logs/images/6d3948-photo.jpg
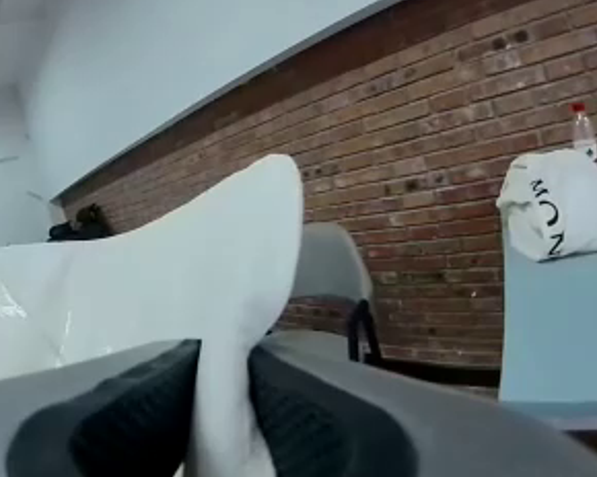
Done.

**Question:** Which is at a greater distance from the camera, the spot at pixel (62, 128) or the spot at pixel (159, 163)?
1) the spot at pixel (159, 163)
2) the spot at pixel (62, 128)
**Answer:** 2

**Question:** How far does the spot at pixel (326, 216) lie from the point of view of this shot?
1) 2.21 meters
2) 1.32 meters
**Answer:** 2

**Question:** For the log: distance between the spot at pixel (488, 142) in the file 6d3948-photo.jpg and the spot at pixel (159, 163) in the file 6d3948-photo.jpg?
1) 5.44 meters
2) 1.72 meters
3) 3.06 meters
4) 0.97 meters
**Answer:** 2

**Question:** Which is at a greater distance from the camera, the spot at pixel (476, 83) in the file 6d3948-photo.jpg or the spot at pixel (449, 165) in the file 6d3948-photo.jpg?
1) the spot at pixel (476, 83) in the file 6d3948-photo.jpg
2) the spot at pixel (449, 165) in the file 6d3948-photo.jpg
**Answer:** 2

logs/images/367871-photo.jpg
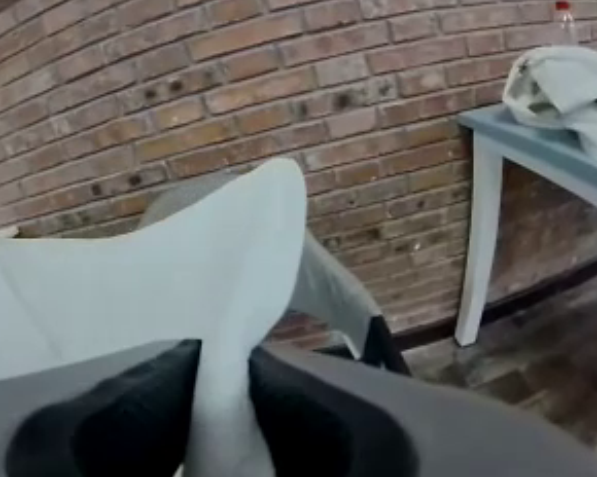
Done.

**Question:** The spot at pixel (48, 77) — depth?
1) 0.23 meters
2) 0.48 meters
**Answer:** 2

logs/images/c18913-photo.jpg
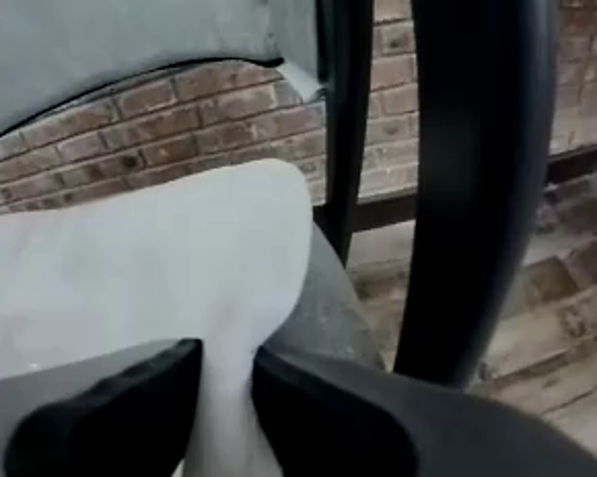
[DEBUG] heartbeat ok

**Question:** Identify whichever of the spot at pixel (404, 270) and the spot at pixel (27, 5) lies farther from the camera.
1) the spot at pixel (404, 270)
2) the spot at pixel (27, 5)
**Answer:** 1

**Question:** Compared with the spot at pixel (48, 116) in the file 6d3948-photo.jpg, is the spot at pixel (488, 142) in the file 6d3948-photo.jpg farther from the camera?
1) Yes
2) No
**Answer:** 2

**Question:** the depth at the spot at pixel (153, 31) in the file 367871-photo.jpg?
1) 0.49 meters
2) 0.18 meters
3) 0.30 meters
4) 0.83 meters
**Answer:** 1

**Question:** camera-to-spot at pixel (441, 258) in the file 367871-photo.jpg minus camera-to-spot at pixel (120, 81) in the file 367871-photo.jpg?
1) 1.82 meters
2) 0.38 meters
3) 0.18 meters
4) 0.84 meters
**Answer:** 2

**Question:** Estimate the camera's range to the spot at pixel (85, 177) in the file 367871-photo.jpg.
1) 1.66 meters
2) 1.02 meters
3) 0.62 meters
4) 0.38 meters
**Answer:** 3

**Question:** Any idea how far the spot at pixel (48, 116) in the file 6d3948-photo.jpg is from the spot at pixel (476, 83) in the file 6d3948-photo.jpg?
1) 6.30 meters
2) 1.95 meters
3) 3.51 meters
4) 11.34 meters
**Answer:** 3

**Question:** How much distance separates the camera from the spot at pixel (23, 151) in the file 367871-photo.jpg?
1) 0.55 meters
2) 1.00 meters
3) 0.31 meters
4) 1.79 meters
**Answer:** 1

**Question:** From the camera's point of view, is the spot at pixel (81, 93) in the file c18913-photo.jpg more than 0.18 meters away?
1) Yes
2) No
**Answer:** 1

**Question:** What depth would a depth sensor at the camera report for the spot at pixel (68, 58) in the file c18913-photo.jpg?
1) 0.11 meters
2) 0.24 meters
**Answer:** 2

